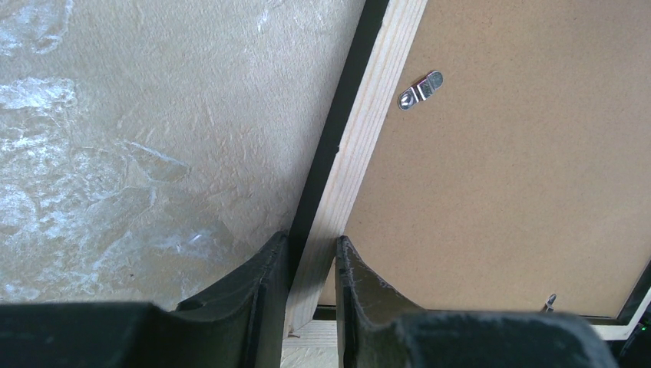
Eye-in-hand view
estimated 3D distance, the spot at pixel 583,242 to the spot at pixel 472,231 (centimetres): 11.0
the spot at pixel 550,238 behind the spot at pixel 517,340 (depth) (centimetres): 18.3
the spot at pixel 398,147 camera range (centimetres): 14.8
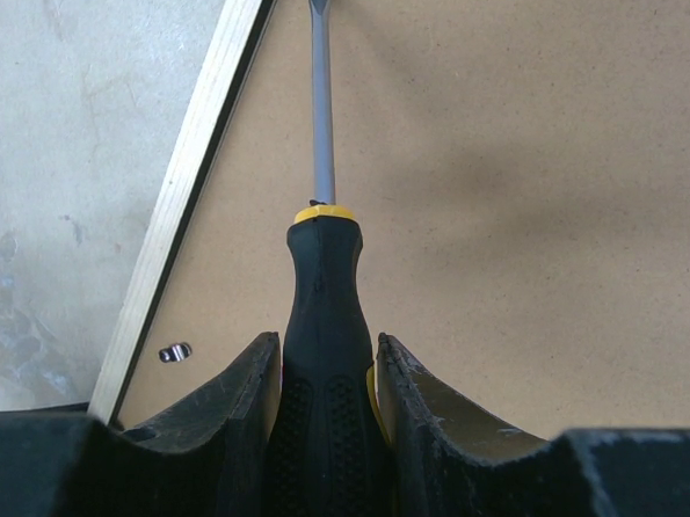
estimated 3D distance, the spot at pixel 288,380 to the spot at pixel 70,59 (centimetres): 21.7
the spot at pixel 70,59 camera range (centimetres): 24.3
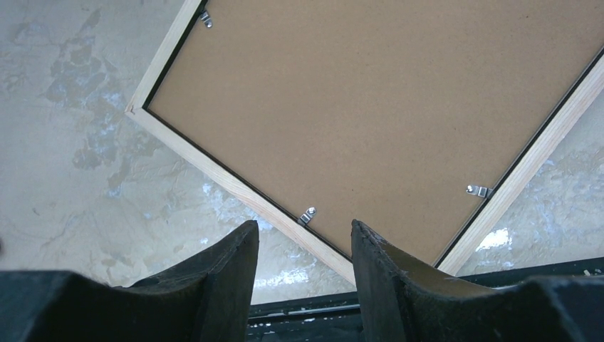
estimated 3D distance, the spot at pixel 429,211 to the spot at pixel 182,122 (centimetres): 24.4
the spot at pixel 382,204 camera range (centimetres): 26.7
